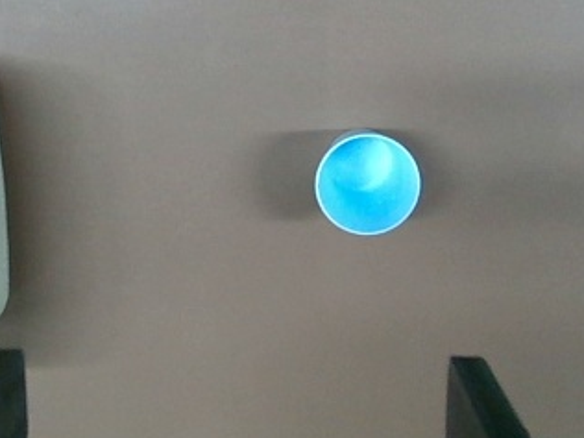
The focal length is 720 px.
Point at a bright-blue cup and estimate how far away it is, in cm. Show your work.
Position in the image: (370, 180)
Edge pixels: (316, 183), (420, 183)
Size in pixels = 420 - 316 = 104 px
Real size ≈ 8.5 cm
Depth = focal length * real size / size in pixels = 720 * 8.5 / 104 = 58.8 cm
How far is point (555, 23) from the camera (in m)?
0.593
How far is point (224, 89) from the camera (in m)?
0.601
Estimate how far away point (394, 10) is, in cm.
59.1
